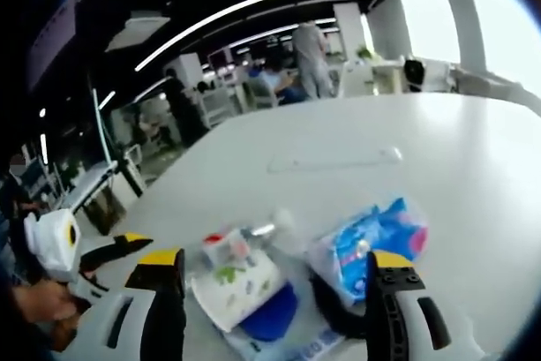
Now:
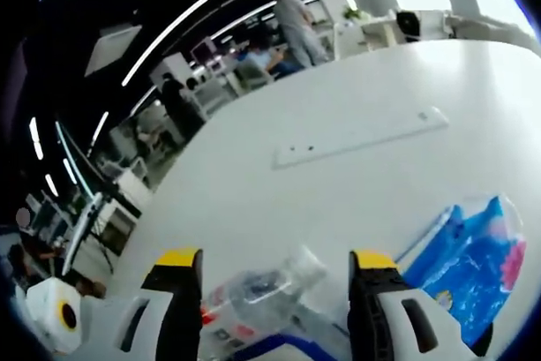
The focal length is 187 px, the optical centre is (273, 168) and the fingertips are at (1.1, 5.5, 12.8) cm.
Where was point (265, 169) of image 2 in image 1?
[259, 171]
